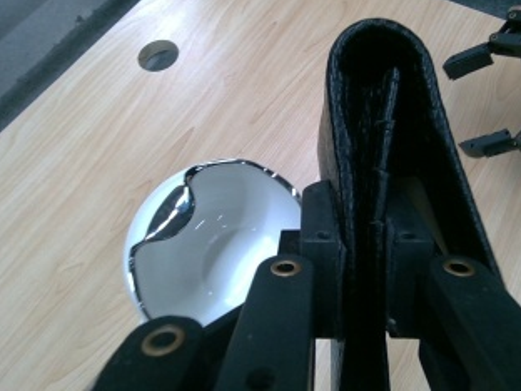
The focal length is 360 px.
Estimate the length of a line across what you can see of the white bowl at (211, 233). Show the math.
True size ≈ 12.2 cm
Edge pixels: (144, 317), (257, 166)
Size in the image = √((257 − 144)² + (317 − 166)²) = 189 px
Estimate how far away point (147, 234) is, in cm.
22.2
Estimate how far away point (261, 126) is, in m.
0.391
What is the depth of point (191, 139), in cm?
38.7
